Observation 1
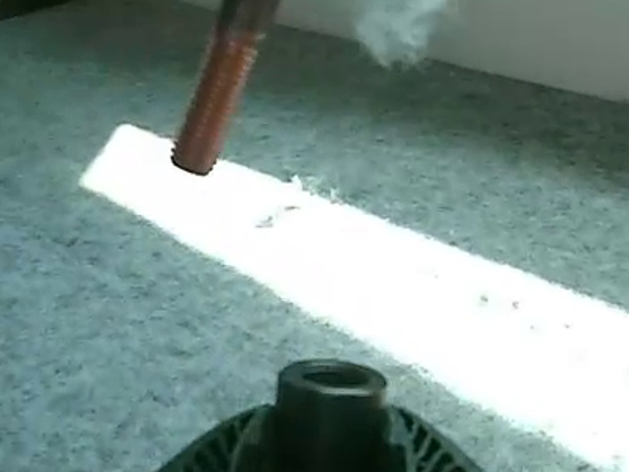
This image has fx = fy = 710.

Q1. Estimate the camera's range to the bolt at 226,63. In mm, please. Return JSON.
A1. {"value_mm": 132}

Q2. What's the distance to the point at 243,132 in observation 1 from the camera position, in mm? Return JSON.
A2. {"value_mm": 445}

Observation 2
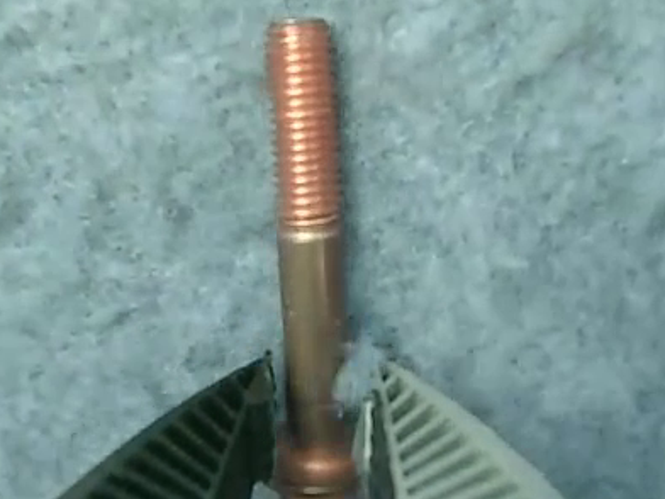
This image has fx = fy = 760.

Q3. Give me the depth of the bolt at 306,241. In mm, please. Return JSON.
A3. {"value_mm": 107}

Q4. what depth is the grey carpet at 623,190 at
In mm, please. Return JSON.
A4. {"value_mm": 113}

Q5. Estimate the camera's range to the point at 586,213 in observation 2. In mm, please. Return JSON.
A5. {"value_mm": 114}

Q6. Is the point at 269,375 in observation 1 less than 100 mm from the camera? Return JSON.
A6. {"value": false}

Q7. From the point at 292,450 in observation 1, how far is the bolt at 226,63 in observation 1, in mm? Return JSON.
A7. {"value_mm": 70}

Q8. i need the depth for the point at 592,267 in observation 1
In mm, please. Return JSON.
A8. {"value_mm": 309}

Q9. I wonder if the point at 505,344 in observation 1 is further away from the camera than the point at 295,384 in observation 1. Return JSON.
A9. {"value": true}

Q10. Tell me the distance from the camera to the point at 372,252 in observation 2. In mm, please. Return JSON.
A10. {"value_mm": 118}

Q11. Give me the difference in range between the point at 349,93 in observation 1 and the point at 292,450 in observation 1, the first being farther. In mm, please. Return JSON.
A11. {"value_mm": 364}

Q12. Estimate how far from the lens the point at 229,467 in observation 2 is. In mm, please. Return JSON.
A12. {"value_mm": 101}

